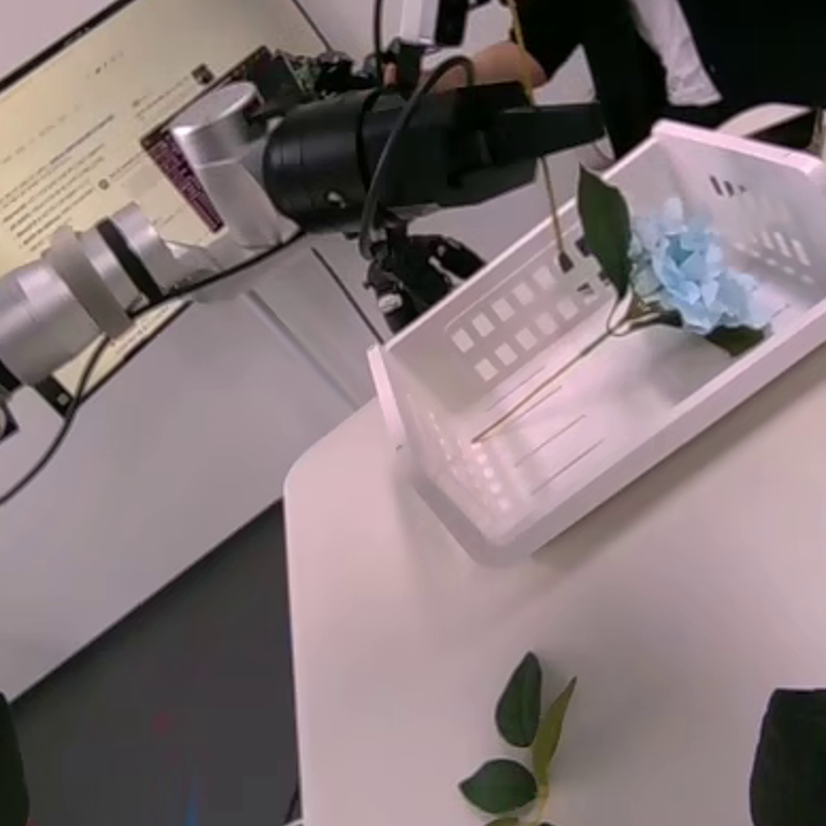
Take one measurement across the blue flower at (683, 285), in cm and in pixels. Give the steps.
True size ≈ 7.0 cm
Opposite edges: (653, 310), (722, 253)
Size in pixels = √((722 − 653)² + (310 − 253)²) = 89 px
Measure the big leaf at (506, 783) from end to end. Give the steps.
True size ≈ 3.7 cm
Opposite edges: (477, 806), (526, 768)
Size in pixels = √((526 − 477)² + (806 − 768)²) = 62 px
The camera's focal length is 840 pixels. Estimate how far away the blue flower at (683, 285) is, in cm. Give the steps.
Distance = focal length × true size / size in pixels = 840 × 7.0 / 89 = 66.1 cm
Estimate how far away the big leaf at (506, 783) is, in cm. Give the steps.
Distance = focal length × true size / size in pixels = 840 × 3.7 / 62 = 50.1 cm
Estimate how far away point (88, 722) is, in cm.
246.0
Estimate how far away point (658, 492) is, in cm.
60.4
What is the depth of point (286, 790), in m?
1.738
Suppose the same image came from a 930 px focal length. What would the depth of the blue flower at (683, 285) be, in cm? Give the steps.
Distance = focal length × true size / size in pixels = 930 × 7.0 / 89 = 73.1 cm
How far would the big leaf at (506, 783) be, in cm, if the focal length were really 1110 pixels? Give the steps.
Distance = focal length × true size / size in pixels = 1110 × 3.7 / 62 = 66.2 cm
